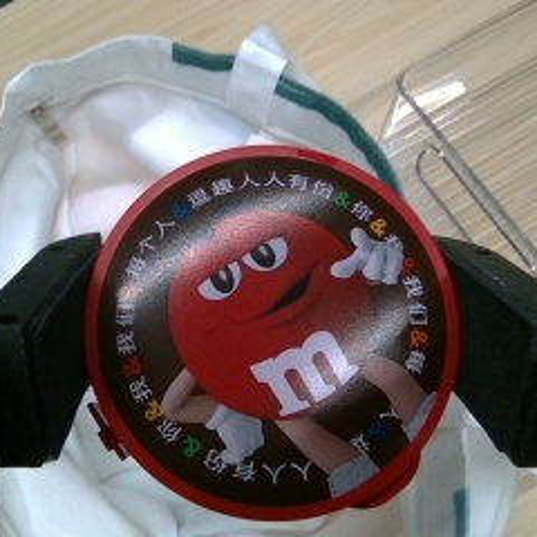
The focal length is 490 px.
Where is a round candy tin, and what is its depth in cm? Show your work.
Pixel: (274, 338)
Edges: (86, 332), (457, 332)
Span in the image = 457 − 86 = 371 px
True span ≈ 6.4 cm
Depth = focal length × true span ÷ span in the image = 490 × 6.4 ÷ 371 = 8.5 cm
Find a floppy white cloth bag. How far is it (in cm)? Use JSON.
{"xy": [115, 112], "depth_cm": 27.4}
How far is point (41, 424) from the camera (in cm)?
7.1
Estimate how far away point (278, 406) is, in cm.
7.9
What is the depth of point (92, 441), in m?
0.268
